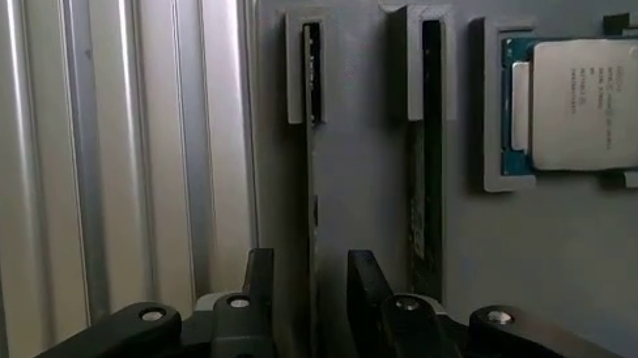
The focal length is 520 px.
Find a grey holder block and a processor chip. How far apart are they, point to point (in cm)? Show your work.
Grey holder block: pixel (496, 183), depth ≈ 17.0 cm
Processor chip: pixel (588, 82), depth ≈ 16.4 cm
Offset in the image plane ≈ 4.3 cm
Depth offset = 17.0 - 16.4 = 0.6 cm
Total distance = sqrt(offset in the image plane^2 + depth offset^2) = sqrt(4.3^2 + 0.6^2) = 4.3 cm
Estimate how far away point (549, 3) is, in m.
0.18
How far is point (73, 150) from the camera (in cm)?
18.8
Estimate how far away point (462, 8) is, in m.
0.18
